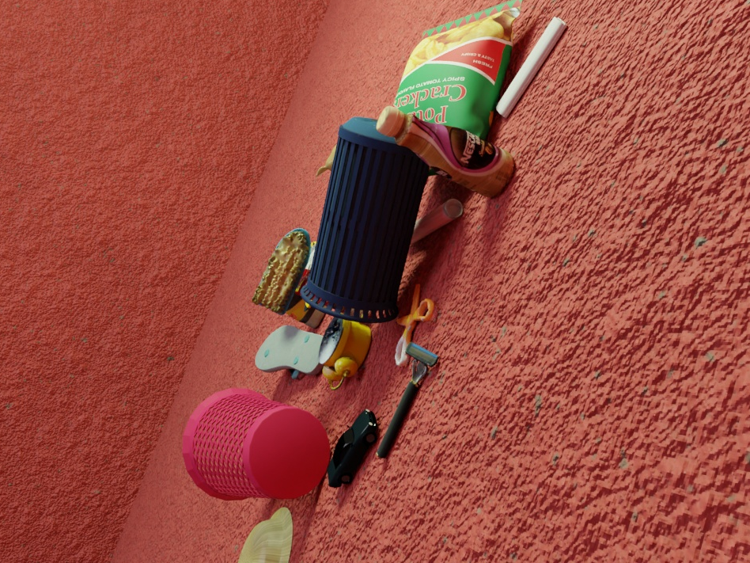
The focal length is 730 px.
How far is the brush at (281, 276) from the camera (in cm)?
112.0
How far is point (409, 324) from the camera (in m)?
0.940
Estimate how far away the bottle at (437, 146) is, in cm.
85.1
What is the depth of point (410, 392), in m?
0.852
